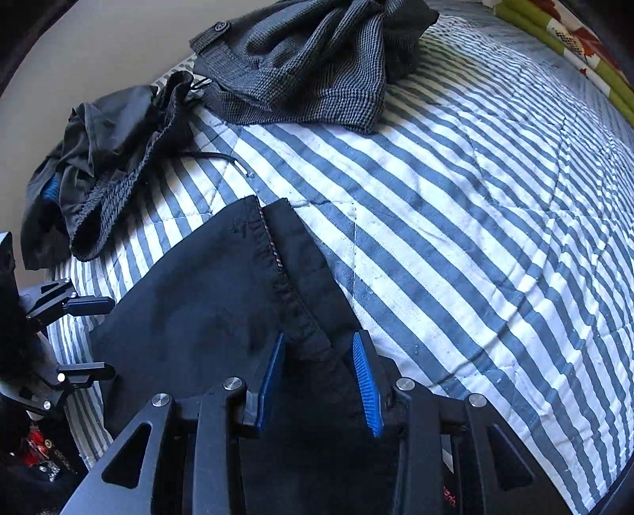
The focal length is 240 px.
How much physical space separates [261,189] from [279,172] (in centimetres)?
1.8

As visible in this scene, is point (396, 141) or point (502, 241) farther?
point (396, 141)

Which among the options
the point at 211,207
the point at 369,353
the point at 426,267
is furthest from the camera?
the point at 211,207

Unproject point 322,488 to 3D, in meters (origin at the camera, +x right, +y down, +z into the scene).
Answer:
(0.003, 0.116, 0.098)

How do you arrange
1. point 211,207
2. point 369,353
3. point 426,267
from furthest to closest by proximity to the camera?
1. point 211,207
2. point 426,267
3. point 369,353

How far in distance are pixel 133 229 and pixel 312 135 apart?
0.580 feet

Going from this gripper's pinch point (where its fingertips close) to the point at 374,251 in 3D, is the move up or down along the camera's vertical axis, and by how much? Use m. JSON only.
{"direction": "up", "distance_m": 0.051}

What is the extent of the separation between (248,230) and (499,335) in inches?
6.20

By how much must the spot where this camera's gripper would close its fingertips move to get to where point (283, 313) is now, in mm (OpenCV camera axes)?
(-19, -18, -3)

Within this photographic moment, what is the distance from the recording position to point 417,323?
118mm

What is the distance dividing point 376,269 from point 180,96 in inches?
10.11

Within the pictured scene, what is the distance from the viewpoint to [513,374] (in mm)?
98

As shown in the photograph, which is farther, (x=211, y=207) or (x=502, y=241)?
(x=211, y=207)

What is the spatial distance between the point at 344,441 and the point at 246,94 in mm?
256

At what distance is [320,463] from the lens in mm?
104

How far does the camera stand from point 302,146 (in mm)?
163

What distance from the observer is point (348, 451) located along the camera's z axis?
10.6 cm

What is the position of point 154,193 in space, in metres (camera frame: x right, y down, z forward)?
(-0.153, -0.078, 0.183)

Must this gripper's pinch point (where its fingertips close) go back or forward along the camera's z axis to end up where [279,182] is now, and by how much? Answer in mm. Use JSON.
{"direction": "forward", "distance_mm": 28}

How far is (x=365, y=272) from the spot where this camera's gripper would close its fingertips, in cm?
4.6

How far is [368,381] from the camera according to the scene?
0.084 metres

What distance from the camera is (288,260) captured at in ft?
0.448

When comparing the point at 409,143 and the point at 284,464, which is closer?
the point at 284,464

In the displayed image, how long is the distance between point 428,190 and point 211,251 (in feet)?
0.454

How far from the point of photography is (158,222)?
171mm

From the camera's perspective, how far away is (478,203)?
127mm

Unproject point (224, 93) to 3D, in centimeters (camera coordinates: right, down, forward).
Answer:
(-8.7, -17.2, 17.0)
